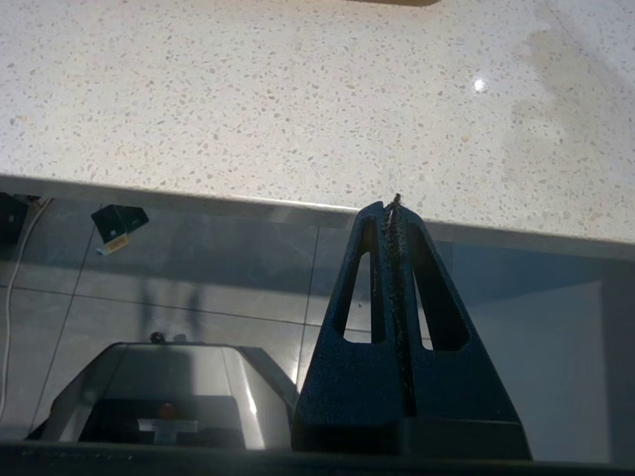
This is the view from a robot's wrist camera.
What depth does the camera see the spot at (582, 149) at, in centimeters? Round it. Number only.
27
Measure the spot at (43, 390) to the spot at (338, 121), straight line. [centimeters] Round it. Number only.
115
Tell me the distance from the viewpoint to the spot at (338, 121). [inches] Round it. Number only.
11
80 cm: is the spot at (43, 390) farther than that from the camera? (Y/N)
Y
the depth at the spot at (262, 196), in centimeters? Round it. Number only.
26
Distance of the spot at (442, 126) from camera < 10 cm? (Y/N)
N
